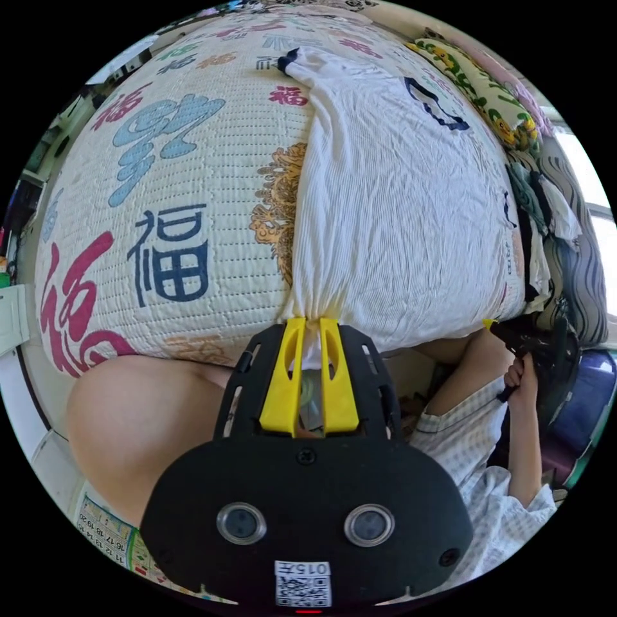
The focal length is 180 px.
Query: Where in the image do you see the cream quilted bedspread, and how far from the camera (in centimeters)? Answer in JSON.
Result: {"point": [193, 192], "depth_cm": 10}
